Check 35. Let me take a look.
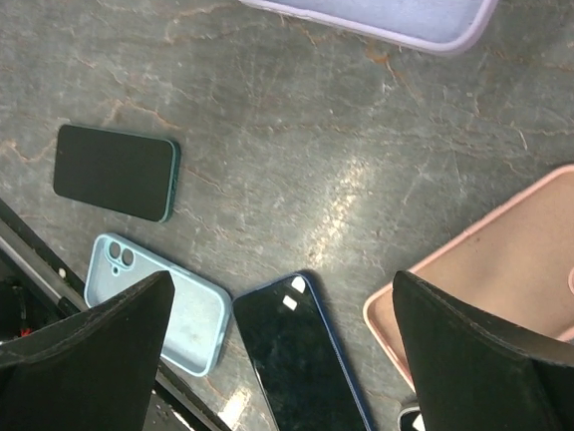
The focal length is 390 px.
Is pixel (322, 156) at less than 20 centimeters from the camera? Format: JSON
{"answer": false}

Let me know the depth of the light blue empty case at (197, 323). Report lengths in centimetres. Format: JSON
{"answer_cm": 31.7}

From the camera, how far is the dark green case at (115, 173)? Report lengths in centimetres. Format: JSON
{"answer_cm": 34.9}

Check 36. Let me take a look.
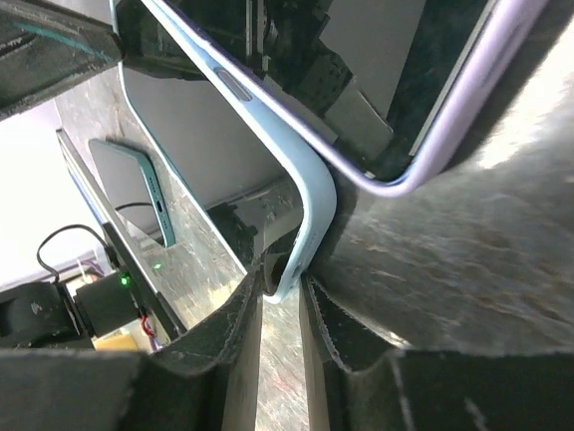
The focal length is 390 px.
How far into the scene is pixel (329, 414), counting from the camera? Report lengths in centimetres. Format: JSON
{"answer_cm": 5.4}

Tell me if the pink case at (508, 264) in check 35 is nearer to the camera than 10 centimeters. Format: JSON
{"answer": false}

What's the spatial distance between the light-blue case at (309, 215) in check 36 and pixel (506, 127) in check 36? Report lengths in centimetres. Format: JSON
{"answer_cm": 5.5}

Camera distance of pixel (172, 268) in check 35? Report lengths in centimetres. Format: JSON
{"answer_cm": 31.5}

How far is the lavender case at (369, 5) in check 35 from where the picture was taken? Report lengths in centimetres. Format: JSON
{"answer_cm": 25.3}

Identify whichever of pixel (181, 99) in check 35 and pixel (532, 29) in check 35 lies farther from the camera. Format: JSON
{"answer": "pixel (181, 99) in check 35"}

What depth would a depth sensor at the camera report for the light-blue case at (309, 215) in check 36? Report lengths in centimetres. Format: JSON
{"answer_cm": 11.2}

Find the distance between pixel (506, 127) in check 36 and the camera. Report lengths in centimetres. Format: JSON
{"answer_cm": 7.3}

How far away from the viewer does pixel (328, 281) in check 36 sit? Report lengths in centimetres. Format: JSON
{"answer_cm": 14.1}

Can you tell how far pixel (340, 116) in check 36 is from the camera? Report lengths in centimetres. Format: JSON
{"answer_cm": 8.9}

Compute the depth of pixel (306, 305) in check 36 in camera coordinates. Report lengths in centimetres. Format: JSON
{"answer_cm": 10.9}

